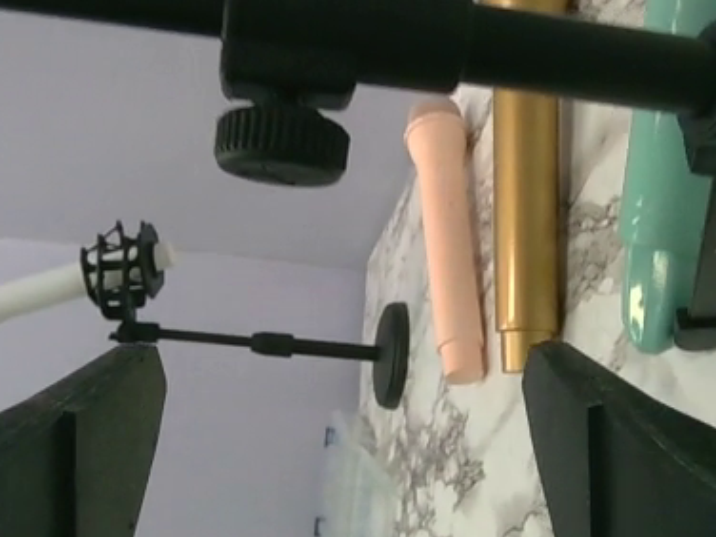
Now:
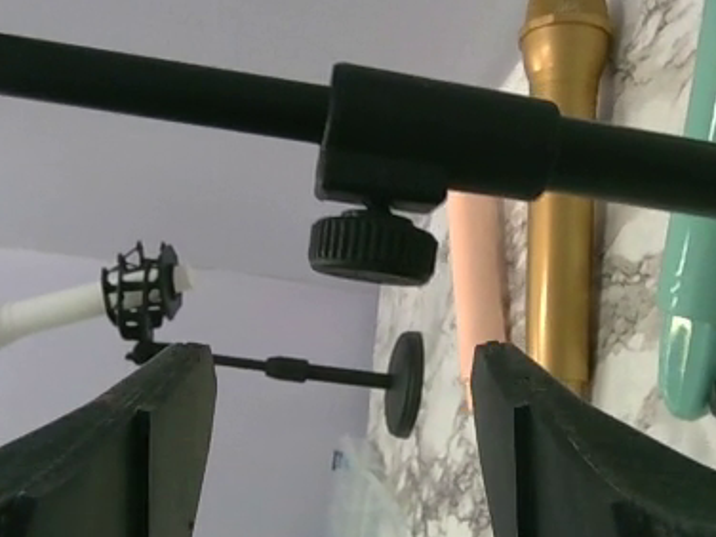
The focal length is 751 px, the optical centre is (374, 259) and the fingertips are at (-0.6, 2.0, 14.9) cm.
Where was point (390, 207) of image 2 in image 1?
[298, 98]
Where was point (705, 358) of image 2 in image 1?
[666, 289]
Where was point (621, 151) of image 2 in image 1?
[540, 38]
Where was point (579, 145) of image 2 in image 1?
[494, 32]
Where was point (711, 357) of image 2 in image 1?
[672, 287]
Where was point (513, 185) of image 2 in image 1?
[424, 75]
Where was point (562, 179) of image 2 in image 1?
[479, 72]
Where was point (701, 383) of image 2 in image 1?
[664, 315]
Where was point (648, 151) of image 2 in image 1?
[570, 38]
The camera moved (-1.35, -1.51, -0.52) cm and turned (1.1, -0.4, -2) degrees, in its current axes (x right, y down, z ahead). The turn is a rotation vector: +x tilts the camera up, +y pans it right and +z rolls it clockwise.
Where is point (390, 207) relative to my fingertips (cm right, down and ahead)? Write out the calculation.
Same point in image 1: (298, 98)
Lens distortion: small
Corrected for the turn = (298, 98) rotated by (-1.1, 0.4, 2) degrees = (309, 111)
Disparity in y = 111 − 207 = -96 px
Pixels from centre = 111 − 259 = -148 px
Depth = (focal length × move down − pixels from centre × move ahead) ÷ disparity = (751 × (-1.51) − (-148) × (-0.52)) ÷ (-96) = (-1134.01 − 76.96) ÷ (-96) = -1210.97 ÷ (-96) = 12.6 cm
Right of the camera = (x − centre x) × depth ÷ focal length = (390 − 374) × 12.6 ÷ 751 = 0.3 cm
Down from the camera = (y − centre y) × depth ÷ focal length = (207 − 259) × 12.6 ÷ 751 = -0.9 cm
From the fingertips = (right, down, depth) − fingertips = (0.3, -0.9, 12.6) − (-0.6, 2.0, 14.9) = (0.9, -2.9, -2.3) cm
Between the fingers? no
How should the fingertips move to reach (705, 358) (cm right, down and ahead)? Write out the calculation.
Same point in image 1: (666, 289)
Lens distortion: small
Corrected for the turn = (666, 289) rotated by (-1.1, 0.4, 2) degrees = (671, 314)
Disparity in y = 314 − 358 = -44 px
Pixels from centre = 314 − 259 = 55 px
Depth = (focal length × move down − pixels from centre × move ahead) ÷ disparity = (751 × (-1.51) − 55 × (-0.52)) ÷ (-44) = (-1134.01 − (-28.6)) ÷ (-44) = -1105.41 ÷ (-44) = 25.1 cm
Right of the camera = (x − centre x) × depth ÷ focal length = (705 − 374) × 25.1 ÷ 751 = 11.1 cm
Down from the camera = (y − centre y) × depth ÷ focal length = (358 − 259) × 25.1 ÷ 751 = 3.3 cm
From the fingertips = (right, down, depth) − fingertips = (11.1, 3.3, 25.1) − (-0.6, 2.0, 14.9) = (11.7, 1.3, 10.2) cm
Between the fingers? no
